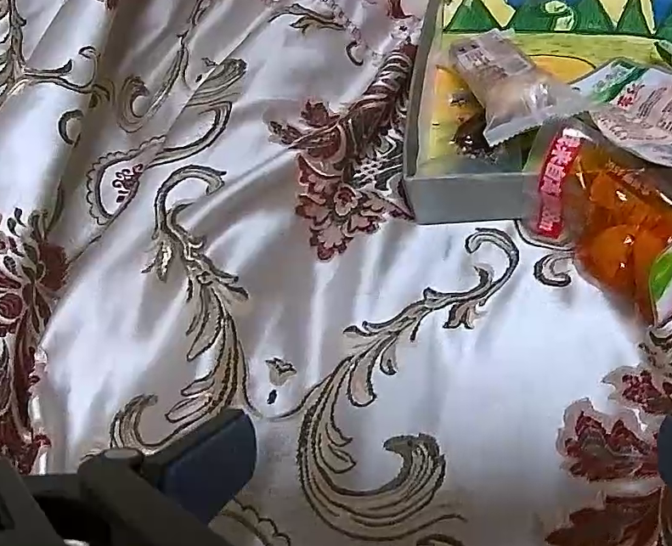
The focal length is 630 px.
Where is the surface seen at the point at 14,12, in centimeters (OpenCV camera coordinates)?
(-24.4, -18.4, 39.0)

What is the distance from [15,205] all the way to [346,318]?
0.182 m

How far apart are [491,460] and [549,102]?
19.0 cm

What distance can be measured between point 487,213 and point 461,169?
1.14 inches

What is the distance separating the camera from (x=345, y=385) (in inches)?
10.65

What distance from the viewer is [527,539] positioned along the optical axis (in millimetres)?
205

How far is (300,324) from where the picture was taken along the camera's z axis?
0.983ft

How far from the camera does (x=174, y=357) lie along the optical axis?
27.3 cm

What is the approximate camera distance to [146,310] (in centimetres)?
28.4

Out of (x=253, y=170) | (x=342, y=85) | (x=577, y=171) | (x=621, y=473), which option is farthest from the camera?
(x=342, y=85)

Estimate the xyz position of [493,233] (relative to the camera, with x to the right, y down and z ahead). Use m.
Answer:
(0.084, -0.021, 0.331)

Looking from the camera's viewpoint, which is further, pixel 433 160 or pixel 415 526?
pixel 433 160

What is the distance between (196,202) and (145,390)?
98 mm

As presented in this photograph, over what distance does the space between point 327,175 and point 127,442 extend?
0.594 ft

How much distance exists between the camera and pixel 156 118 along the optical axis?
17.11 inches

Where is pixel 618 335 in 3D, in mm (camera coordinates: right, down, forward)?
(121, 28, 253)

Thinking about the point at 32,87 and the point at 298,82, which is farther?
the point at 298,82

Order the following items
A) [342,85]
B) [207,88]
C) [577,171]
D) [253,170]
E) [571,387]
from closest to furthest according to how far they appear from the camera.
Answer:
[571,387] → [577,171] → [253,170] → [207,88] → [342,85]

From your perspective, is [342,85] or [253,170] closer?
[253,170]

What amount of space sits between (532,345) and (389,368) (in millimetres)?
63

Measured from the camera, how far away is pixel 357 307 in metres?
0.304

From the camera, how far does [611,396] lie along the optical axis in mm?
235

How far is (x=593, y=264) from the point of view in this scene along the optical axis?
28.1cm
